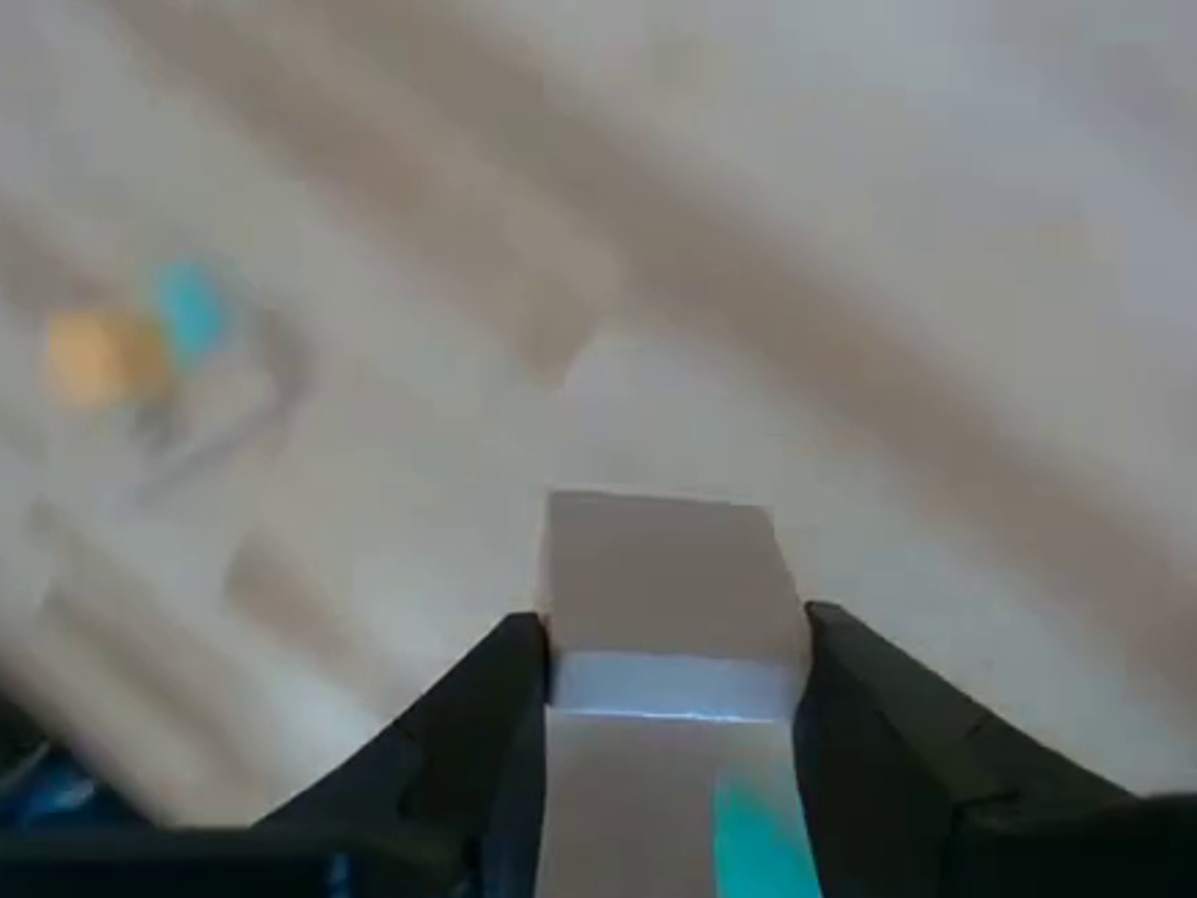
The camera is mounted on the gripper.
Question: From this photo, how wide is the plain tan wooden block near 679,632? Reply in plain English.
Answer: My estimate is 30 millimetres.

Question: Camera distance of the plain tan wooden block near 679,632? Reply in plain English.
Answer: 98 millimetres or so.

